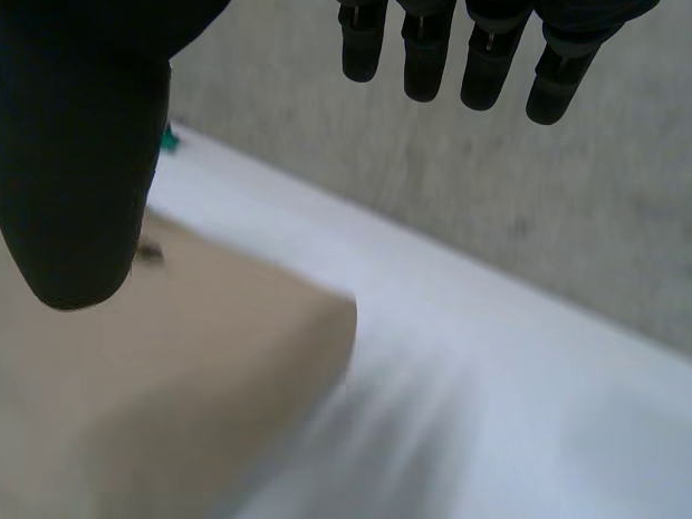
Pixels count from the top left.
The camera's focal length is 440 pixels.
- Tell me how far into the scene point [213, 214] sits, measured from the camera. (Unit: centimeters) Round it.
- 49 cm
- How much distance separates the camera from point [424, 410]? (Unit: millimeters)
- 296 mm
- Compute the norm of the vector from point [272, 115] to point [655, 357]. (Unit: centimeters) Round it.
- 67 cm
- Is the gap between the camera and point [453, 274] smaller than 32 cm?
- Nope
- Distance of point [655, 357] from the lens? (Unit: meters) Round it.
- 0.53 m
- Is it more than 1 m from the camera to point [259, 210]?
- Nope
